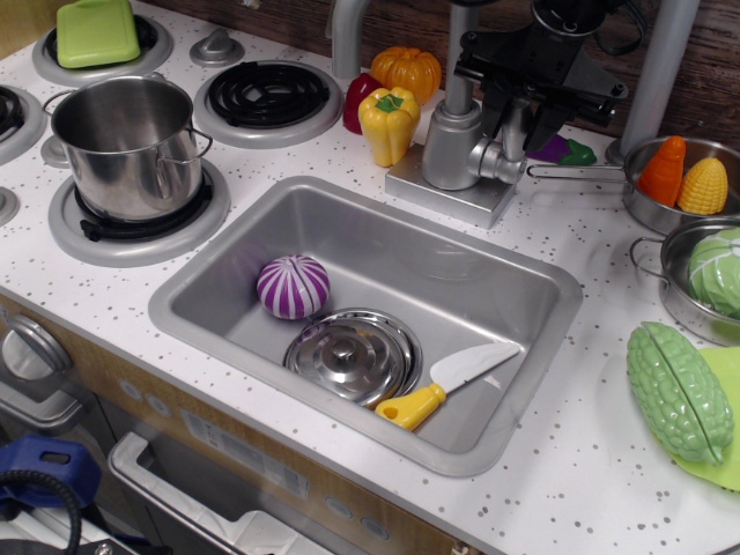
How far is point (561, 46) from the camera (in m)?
0.399
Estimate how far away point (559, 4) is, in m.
0.380
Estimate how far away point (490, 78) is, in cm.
44.7
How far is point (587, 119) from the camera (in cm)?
44.2
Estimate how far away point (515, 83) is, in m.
0.443
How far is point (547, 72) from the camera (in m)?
0.417
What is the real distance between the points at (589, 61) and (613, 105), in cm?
3.1
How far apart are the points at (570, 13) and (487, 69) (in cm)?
7.8
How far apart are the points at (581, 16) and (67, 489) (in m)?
0.339
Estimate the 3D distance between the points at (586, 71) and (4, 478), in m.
0.377
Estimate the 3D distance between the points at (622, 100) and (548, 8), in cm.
7.5
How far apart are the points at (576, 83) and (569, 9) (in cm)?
5.5
